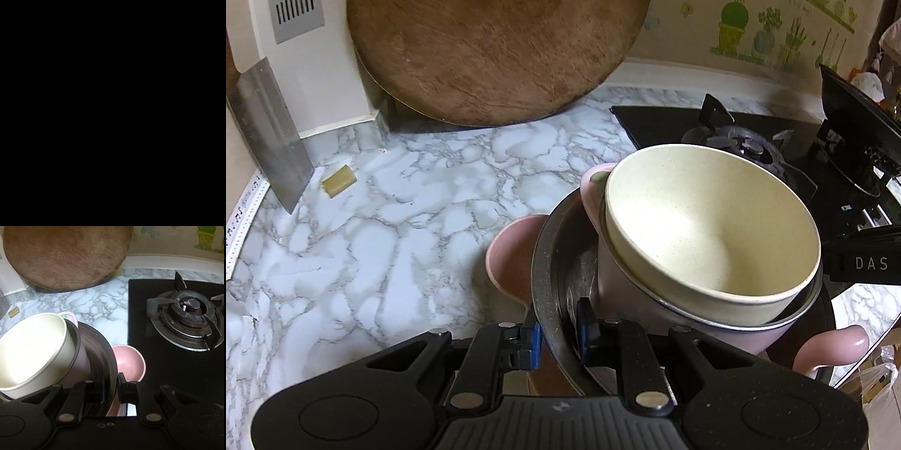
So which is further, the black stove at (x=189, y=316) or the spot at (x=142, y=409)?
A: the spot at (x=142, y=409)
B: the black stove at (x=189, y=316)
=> B
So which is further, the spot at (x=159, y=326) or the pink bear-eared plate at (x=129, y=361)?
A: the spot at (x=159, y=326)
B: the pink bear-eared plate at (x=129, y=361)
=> A
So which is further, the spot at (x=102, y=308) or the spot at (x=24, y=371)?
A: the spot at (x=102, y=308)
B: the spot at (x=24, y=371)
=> A
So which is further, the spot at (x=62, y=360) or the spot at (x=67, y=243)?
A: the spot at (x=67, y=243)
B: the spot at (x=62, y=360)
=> A
